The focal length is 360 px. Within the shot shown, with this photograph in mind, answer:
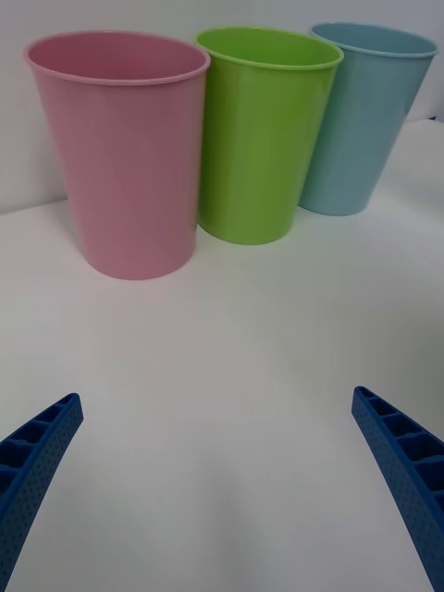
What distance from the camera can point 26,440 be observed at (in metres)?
0.120

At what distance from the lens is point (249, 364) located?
0.345 meters

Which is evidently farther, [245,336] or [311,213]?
[311,213]

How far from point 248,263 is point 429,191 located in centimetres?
40.8

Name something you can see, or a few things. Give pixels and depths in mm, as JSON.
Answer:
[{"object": "pink bin", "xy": [124, 148], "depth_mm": 313}]

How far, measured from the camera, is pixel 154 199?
0.357 m

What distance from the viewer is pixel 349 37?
0.526 meters

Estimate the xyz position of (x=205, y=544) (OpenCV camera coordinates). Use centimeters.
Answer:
(-1.0, 16.3, 23.8)

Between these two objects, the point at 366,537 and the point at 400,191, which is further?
the point at 400,191

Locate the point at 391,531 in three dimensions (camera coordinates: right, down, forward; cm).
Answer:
(12.0, 16.3, 25.2)

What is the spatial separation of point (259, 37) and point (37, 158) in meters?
0.329

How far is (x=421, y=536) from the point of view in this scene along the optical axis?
0.309ft

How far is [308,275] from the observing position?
17.77 inches

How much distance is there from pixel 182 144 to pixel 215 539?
323 mm

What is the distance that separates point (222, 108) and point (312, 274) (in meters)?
0.216

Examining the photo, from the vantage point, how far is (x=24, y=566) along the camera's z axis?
0.726ft

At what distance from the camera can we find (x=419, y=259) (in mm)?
492

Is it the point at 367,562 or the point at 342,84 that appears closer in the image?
the point at 367,562
